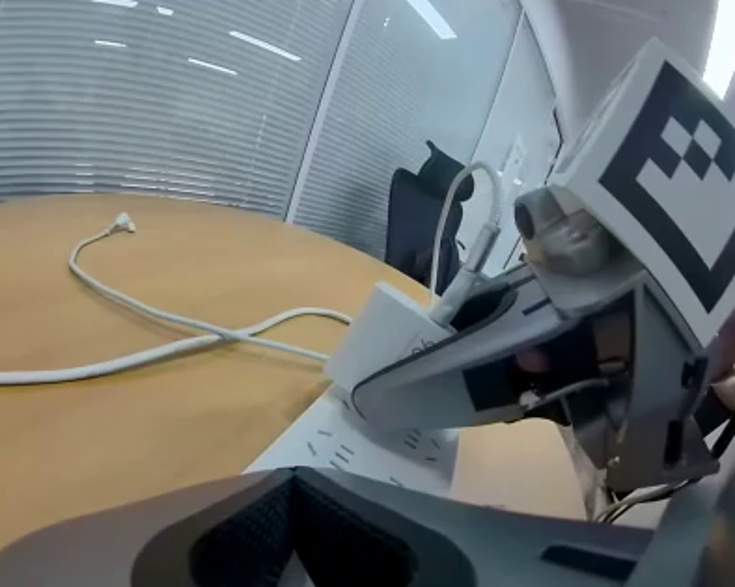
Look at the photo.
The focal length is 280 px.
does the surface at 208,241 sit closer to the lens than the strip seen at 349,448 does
no
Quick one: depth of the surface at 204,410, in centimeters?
approximately 13.1 cm
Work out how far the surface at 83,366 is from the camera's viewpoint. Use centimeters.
approximately 10.6 cm
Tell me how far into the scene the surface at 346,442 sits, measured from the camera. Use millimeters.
approximately 129 mm
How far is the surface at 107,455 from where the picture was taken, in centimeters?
approximately 7.9 cm
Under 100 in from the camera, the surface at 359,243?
yes
